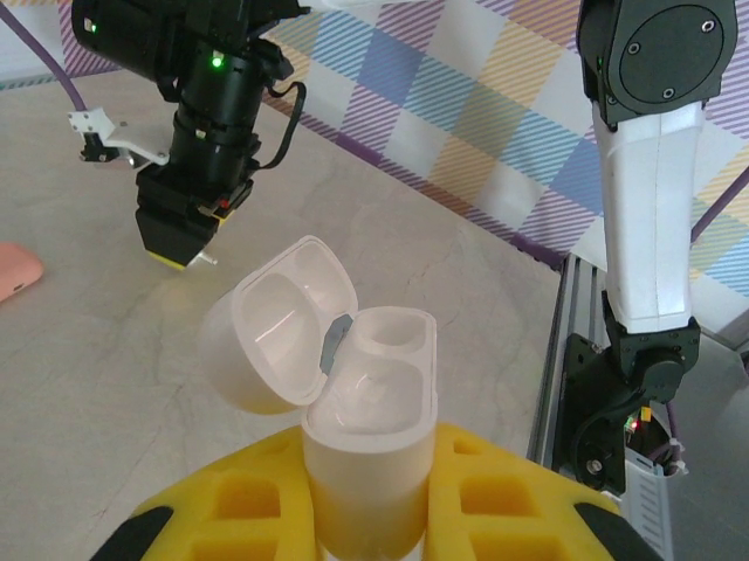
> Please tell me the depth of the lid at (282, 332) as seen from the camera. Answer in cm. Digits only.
7.9
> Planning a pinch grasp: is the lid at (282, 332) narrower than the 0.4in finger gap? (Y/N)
N
